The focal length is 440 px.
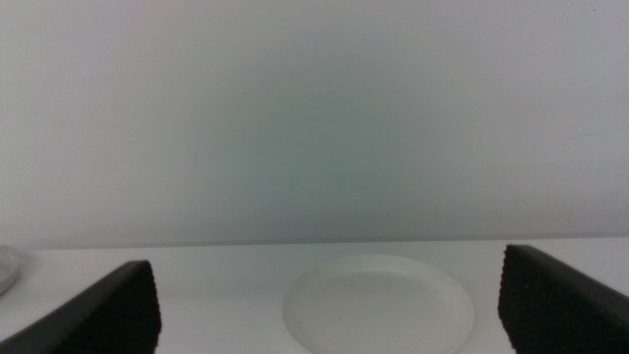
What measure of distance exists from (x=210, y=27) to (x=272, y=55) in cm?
8.7

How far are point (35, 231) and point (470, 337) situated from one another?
2.097ft

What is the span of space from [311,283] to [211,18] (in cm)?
35.8

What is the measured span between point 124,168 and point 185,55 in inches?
7.53

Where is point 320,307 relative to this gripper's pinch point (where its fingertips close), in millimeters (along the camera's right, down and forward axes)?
(7, 106, 362)

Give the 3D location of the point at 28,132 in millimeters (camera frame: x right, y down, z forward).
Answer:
(-400, -67, 637)

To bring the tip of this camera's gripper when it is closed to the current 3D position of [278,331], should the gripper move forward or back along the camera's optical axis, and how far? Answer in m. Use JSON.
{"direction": "forward", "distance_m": 0.323}

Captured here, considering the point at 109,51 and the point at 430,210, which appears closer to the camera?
the point at 109,51

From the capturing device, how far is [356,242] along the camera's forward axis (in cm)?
64.7

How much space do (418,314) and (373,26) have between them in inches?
13.93

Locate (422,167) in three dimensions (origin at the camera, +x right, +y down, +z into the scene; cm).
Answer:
(16.2, -1.6, 63.1)

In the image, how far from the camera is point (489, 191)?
0.64m

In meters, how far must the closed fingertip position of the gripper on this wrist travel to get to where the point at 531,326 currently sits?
0.05

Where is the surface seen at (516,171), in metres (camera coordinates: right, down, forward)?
(0.293, -0.011, 0.627)

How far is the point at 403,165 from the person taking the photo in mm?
631

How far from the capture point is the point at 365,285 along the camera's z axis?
51.9 centimetres

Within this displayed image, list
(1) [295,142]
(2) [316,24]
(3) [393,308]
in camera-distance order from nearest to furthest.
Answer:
(3) [393,308] < (2) [316,24] < (1) [295,142]

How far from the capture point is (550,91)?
0.59m

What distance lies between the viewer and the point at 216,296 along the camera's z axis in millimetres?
507

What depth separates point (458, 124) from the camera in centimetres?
60.9

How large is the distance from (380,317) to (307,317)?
0.08 m

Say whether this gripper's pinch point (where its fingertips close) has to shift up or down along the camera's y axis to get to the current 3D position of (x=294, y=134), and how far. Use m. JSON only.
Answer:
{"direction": "up", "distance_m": 0.095}

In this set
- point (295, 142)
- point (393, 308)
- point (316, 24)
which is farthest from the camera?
point (295, 142)

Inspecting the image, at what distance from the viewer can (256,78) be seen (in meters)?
0.60

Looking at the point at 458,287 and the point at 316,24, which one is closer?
the point at 458,287

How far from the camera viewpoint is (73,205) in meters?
0.67

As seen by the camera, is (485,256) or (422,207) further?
(422,207)
